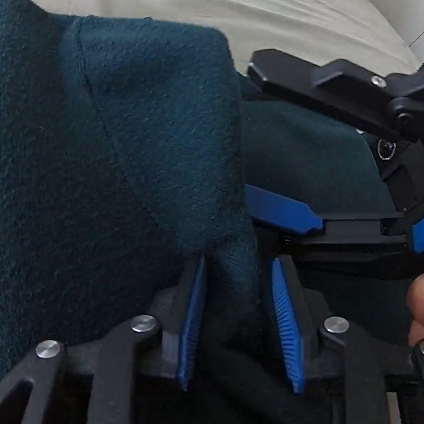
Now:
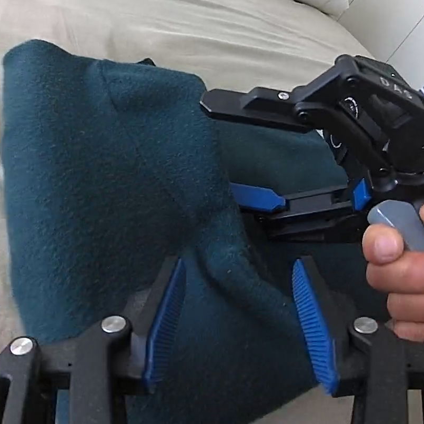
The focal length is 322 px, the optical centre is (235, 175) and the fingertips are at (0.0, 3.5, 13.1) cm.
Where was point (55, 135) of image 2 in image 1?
[0, 132]
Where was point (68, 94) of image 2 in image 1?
[30, 68]
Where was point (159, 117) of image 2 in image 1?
[153, 99]
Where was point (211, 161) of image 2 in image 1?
[218, 170]
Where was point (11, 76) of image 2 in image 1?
out of view
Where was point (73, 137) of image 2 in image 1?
[27, 134]
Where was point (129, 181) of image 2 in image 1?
[101, 205]
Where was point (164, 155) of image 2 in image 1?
[154, 164]
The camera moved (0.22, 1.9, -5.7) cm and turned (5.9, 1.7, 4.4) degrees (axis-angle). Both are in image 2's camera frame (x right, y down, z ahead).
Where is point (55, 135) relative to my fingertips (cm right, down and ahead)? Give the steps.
Match in image 1: (0, 132)
Lens distortion: too large to triangulate
Estimated depth ≈ 17.2 cm
Right of the camera ≈ -10.9 cm
Down from the camera ≈ -2.4 cm
Offset = (right, down, depth) - fingertips = (-10.9, -2.4, 17.2) - (0.0, 3.5, 13.1) = (-10.9, -5.9, 4.1) cm
Is that point where the fingertips would close? no
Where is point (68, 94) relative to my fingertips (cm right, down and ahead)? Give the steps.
Match in image 1: (30, 68)
Lens distortion: too large to triangulate
Estimated depth ≈ 19.6 cm
Right of the camera ≈ -11.6 cm
Down from the camera ≈ -5.6 cm
Offset = (right, down, depth) - fingertips = (-11.6, -5.6, 19.6) - (0.0, 3.5, 13.1) = (-11.6, -9.1, 6.5) cm
Is that point where the fingertips would close? no
